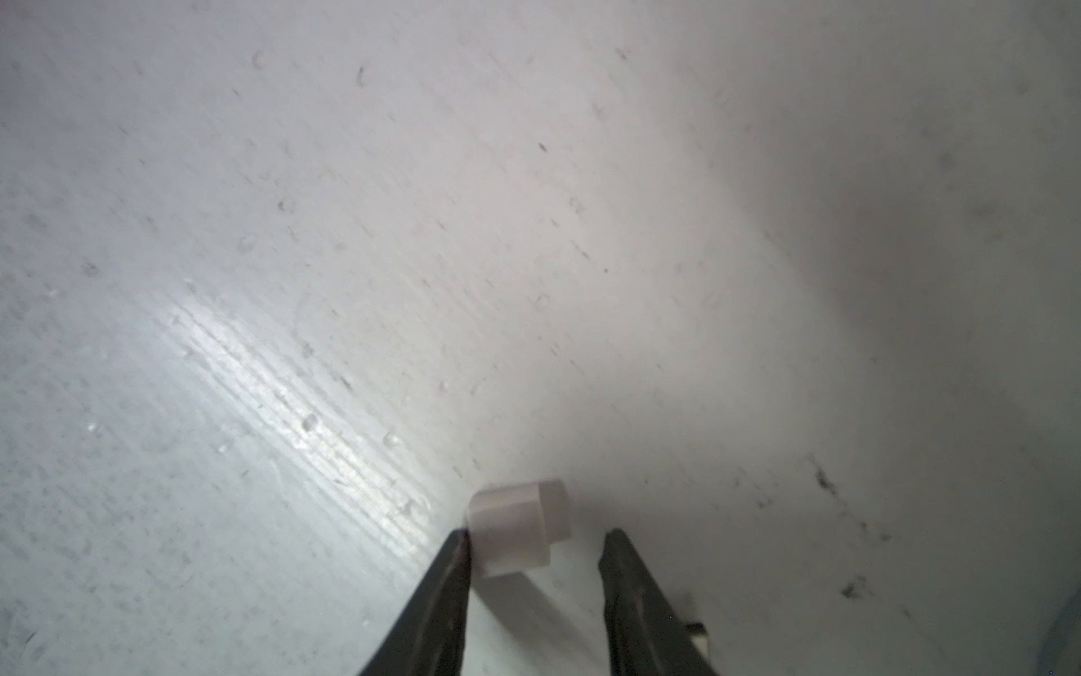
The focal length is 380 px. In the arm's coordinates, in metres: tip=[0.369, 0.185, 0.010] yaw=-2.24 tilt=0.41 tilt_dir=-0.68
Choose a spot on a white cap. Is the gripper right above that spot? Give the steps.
White cap: at (514, 530)
Spot straight below the gripper: (539, 551)
Gap right in the picture ≈ -0.006 m
Gap up in the picture ≈ 0.006 m
Picture right, in the arm's axes = (cos(yaw), sin(yaw)) = (cos(-2.24), sin(-2.24)) = (-0.620, -0.784)
Picture up, in the arm's axes = (-sin(yaw), cos(yaw)) = (0.784, -0.620)
Move = gap right × picture right + gap up × picture up = -0.006 × (-0.620, -0.784) + 0.006 × (0.784, -0.620) = (0.008, 0.001) m
Target = tip + move = (0.369, 0.185) + (0.008, 0.001) = (0.377, 0.186) m
Length of the move = √(0.008² + 0.001²) = 0.008 m
Lined up (within 0.02 m)? 0.008 < 0.02, so yes
